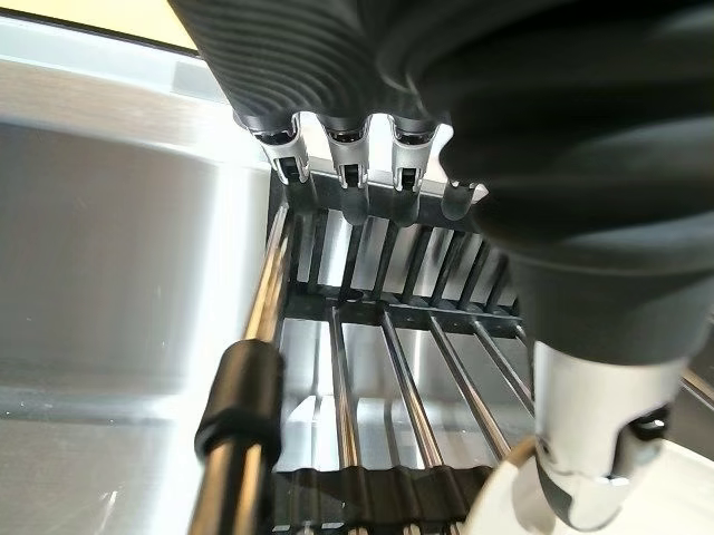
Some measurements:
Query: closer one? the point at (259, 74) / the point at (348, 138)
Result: the point at (259, 74)
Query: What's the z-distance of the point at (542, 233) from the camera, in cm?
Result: 5.4 cm
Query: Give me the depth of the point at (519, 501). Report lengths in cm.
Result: 9.4 cm
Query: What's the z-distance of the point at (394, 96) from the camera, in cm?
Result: 8.7 cm
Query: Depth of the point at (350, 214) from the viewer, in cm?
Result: 19.2 cm
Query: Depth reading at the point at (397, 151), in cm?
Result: 15.9 cm
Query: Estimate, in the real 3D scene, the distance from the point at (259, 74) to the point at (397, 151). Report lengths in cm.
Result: 8.8 cm
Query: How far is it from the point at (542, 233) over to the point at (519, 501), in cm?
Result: 7.8 cm
